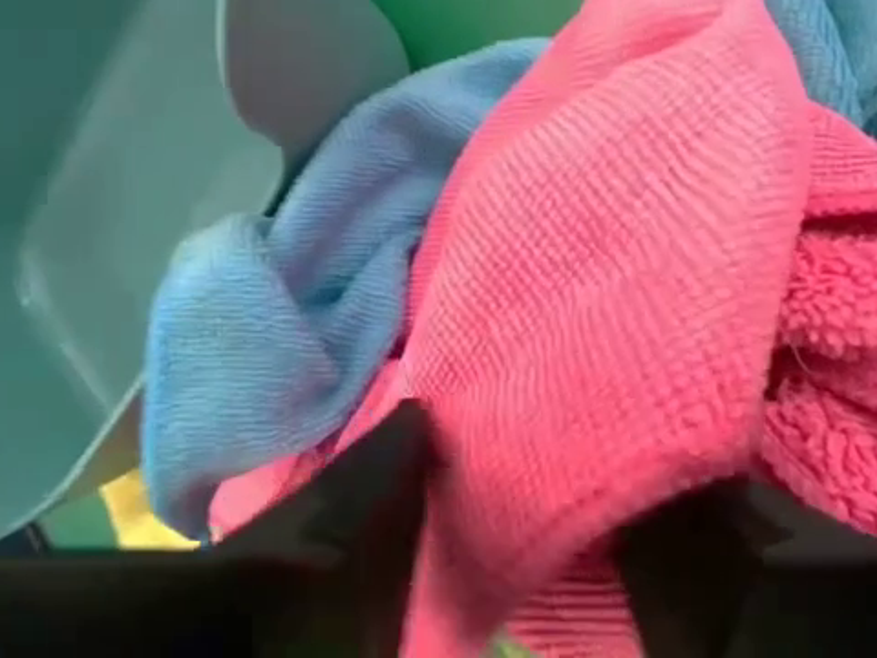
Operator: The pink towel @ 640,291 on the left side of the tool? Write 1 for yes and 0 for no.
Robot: 0
